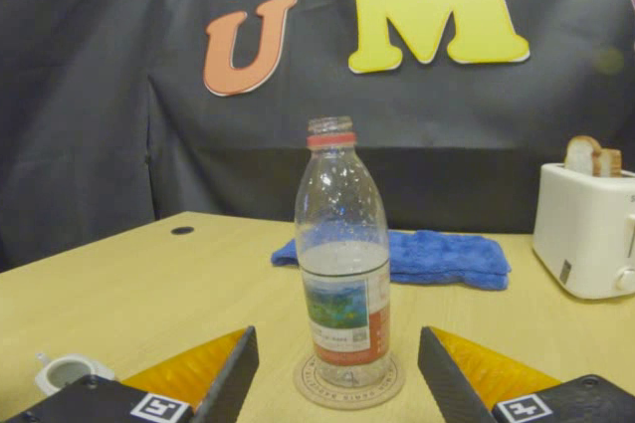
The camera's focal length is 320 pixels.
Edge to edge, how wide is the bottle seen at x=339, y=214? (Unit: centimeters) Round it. Best guess: 6 centimeters.
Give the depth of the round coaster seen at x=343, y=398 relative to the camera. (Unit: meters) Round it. Maybe 0.21 meters.
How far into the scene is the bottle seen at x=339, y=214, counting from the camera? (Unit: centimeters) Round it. Its depth is about 20 centimeters.
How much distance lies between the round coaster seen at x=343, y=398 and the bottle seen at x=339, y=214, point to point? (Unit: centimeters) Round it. 18 centimeters or so.
